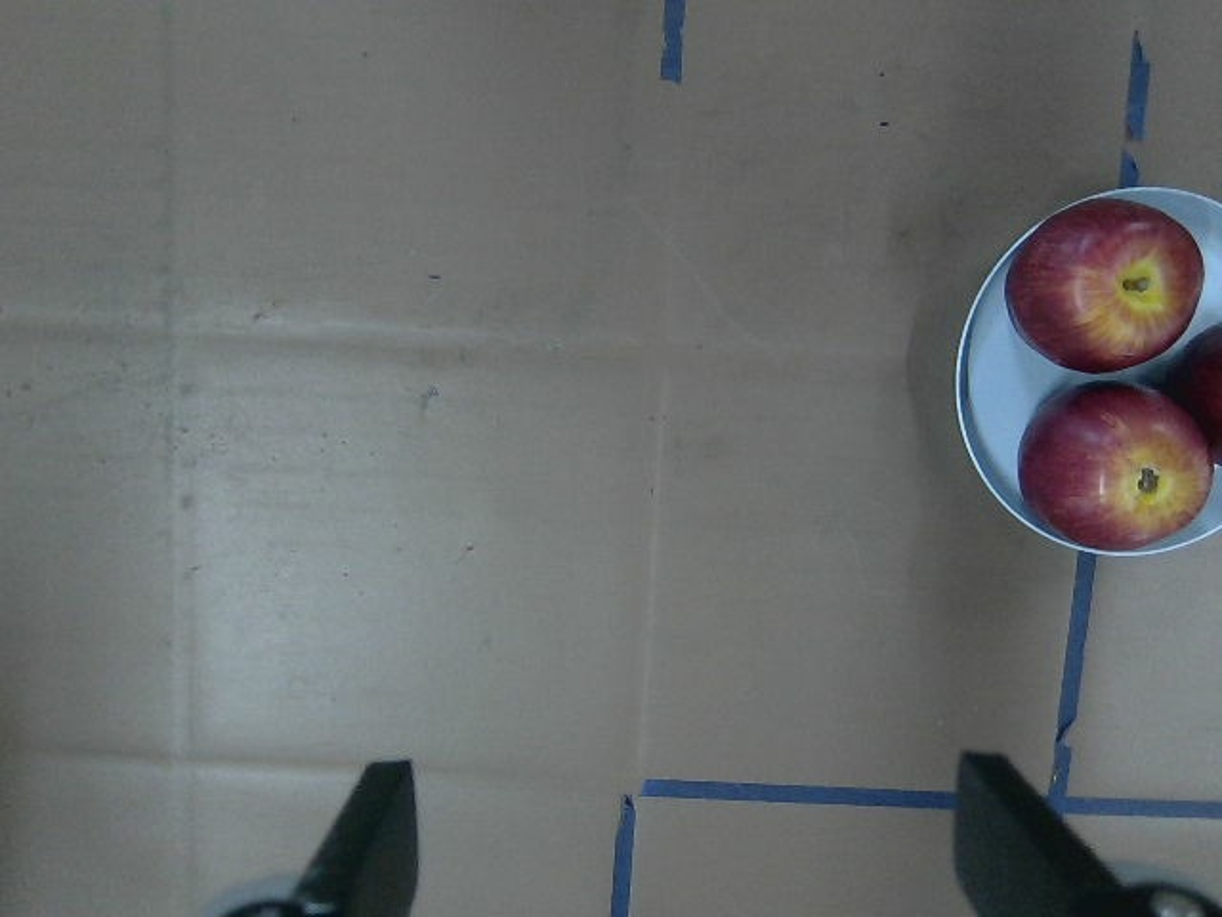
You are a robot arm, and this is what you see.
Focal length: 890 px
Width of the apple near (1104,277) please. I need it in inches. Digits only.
3
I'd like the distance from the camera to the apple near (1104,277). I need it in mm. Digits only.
385
